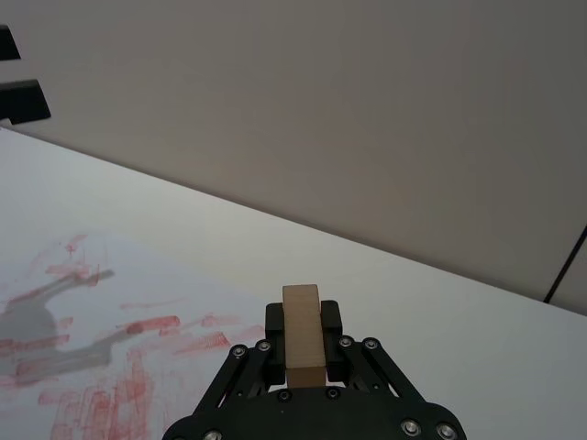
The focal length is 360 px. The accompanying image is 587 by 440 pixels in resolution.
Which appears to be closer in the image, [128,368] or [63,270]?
[128,368]

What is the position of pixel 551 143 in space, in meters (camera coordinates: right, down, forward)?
(0.237, -0.071, 0.330)

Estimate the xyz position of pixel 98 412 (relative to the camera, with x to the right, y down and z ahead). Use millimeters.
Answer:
(-133, 130, 241)

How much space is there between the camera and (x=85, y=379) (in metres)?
0.26

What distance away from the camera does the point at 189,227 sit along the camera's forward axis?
43.7 cm

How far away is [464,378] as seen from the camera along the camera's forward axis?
0.950 ft

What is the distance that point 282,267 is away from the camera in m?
0.39

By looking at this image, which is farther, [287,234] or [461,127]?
[287,234]

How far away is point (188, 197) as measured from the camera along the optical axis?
50.2 centimetres

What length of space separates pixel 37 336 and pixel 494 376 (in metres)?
0.38

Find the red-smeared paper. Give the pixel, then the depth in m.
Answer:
(83,340), 0.289 m

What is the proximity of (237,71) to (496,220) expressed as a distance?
13.34 inches

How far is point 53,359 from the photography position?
27.3 cm

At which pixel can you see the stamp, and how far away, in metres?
(303,336), 0.151 metres

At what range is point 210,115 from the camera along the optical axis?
1.554 feet

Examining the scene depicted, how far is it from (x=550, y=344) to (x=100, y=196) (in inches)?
21.27

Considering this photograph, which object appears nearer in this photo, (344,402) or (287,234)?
(344,402)

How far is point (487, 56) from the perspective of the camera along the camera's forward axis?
32.5cm

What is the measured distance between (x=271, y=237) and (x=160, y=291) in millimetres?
144
